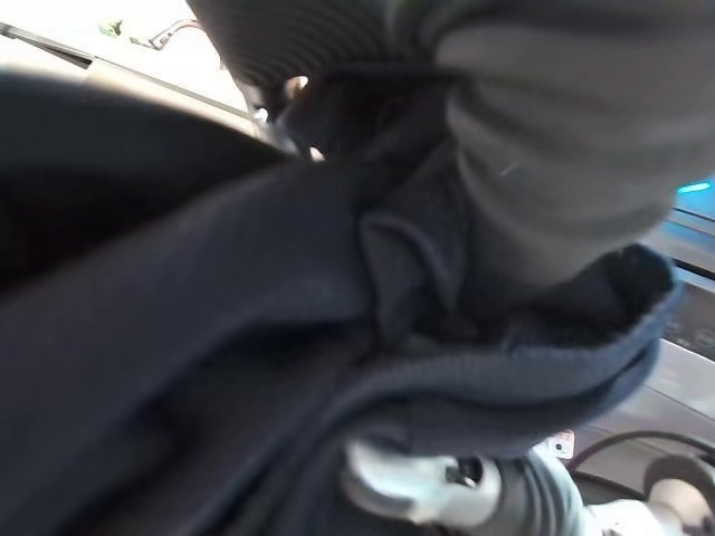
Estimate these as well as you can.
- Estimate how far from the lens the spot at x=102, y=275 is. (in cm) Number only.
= 7
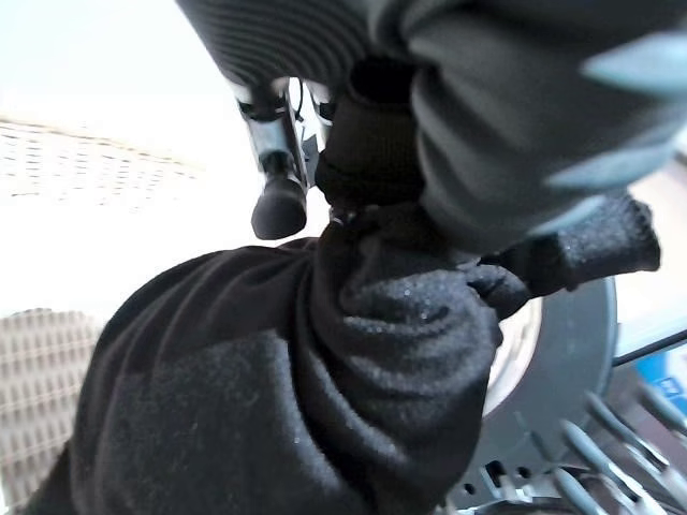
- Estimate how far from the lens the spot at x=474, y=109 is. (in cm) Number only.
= 5
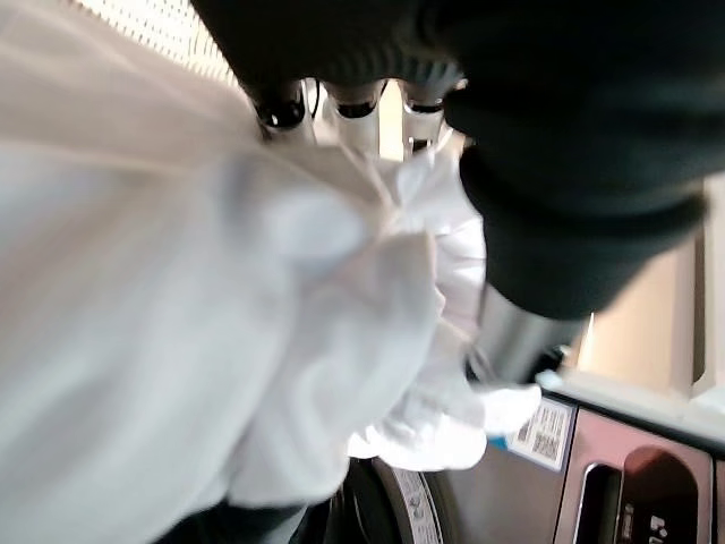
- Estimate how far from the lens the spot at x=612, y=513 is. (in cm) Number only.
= 27
